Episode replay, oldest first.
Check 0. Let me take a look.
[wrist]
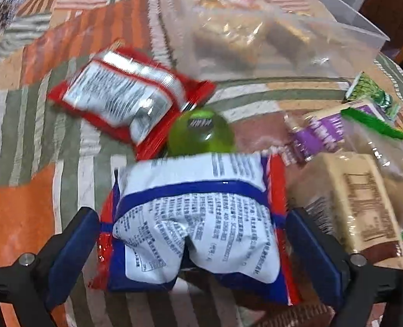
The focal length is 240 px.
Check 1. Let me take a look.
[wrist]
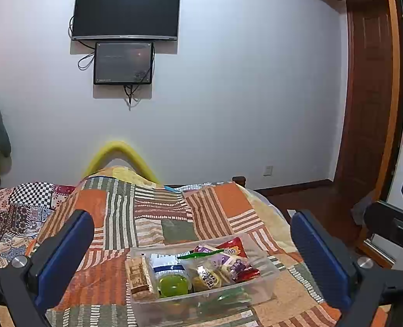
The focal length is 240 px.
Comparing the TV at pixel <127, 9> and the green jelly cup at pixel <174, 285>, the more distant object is the TV.
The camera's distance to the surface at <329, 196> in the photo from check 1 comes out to 2127 mm.
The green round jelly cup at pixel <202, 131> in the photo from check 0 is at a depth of 139 mm.
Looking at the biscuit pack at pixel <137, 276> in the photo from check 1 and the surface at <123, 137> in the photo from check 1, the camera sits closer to the biscuit pack at pixel <137, 276> in the photo from check 1.
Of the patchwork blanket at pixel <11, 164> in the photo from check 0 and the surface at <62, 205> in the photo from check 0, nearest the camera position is the surface at <62, 205> in the photo from check 0.
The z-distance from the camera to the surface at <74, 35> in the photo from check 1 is 1226 mm.
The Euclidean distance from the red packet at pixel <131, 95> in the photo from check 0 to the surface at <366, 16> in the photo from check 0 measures 2427 mm.
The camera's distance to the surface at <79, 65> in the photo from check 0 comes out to 201 mm.
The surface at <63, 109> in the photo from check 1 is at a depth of 1422 mm.
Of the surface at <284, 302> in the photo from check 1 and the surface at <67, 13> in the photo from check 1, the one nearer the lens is the surface at <284, 302> in the photo from check 1.
